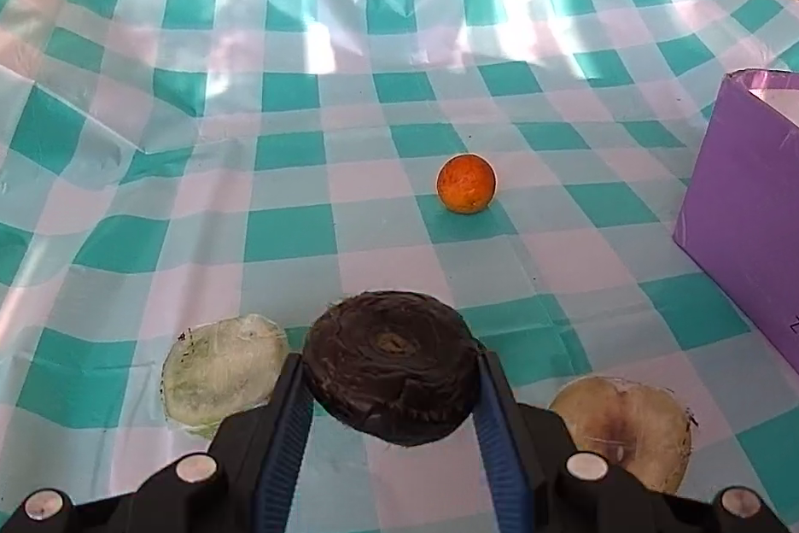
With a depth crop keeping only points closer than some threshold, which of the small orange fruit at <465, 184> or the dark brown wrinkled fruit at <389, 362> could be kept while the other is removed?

The dark brown wrinkled fruit

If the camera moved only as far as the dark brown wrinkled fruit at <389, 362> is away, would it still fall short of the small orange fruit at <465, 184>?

Yes

